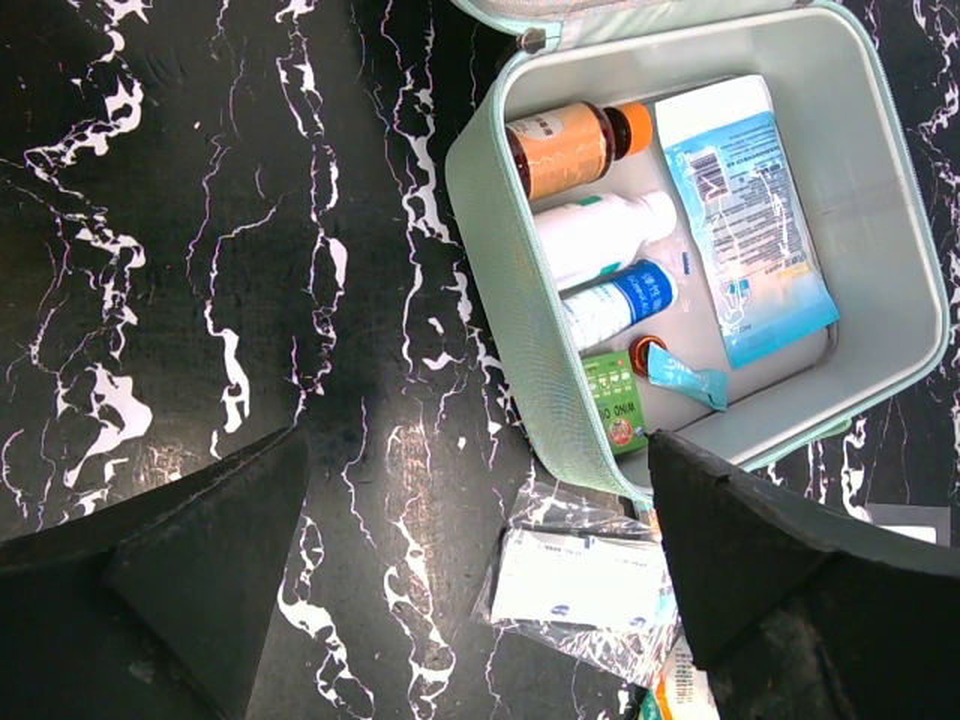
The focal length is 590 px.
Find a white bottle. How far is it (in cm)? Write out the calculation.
Position in the image: (591, 239)
Endpoints: (597, 195), (622, 268)
Span in the image = √((622 − 597)² + (268 − 195)²) = 77 px
Physical span ≈ 4.2 cm
Distance = focal length × physical span / span in the image = 590 × 4.2 / 77 = 32.2 cm
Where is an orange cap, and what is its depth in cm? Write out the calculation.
Position in the image: (638, 116)
Endpoints: (631, 103), (641, 148)
Span in the image = √((641 − 631)² + (148 − 103)²) = 46 px
Physical span ≈ 2.6 cm
Distance = focal length × physical span / span in the image = 590 × 2.6 / 46 = 33.3 cm
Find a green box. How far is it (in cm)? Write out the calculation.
Position in the image: (608, 371)
Endpoints: (604, 355), (630, 450)
Span in the image = √((630 − 604)² + (450 − 355)²) = 98 px
Physical span ≈ 5.7 cm
Distance = focal length × physical span / span in the image = 590 × 5.7 / 98 = 34.3 cm
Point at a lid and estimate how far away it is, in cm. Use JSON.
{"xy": [561, 23], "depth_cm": 26.3}
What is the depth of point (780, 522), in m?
0.085
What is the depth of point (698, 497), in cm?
11.4
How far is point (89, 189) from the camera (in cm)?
28.1
